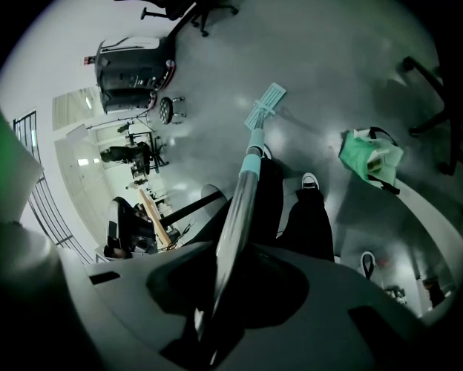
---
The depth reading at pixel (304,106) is 20.2 inches.
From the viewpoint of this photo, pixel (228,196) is 48.3 inches away.
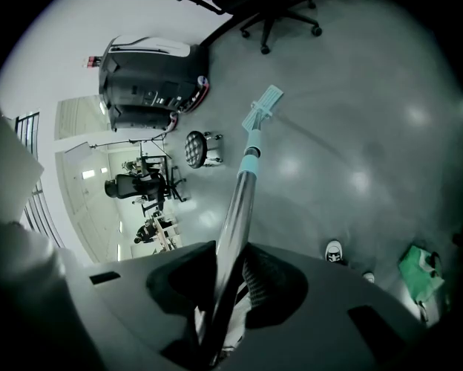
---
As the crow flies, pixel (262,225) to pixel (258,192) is 10.9 inches.
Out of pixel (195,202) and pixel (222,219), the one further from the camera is pixel (195,202).
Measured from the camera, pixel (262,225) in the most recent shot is 34.1 inches away.
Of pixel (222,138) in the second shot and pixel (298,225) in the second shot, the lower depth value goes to pixel (298,225) in the second shot.
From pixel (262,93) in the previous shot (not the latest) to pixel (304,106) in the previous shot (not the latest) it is 11.8 inches.
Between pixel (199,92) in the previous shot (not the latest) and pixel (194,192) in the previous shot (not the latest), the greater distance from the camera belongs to pixel (194,192) in the previous shot (not the latest).
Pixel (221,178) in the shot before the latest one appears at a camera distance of 47.2 inches.
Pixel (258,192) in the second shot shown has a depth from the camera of 33.0 inches.
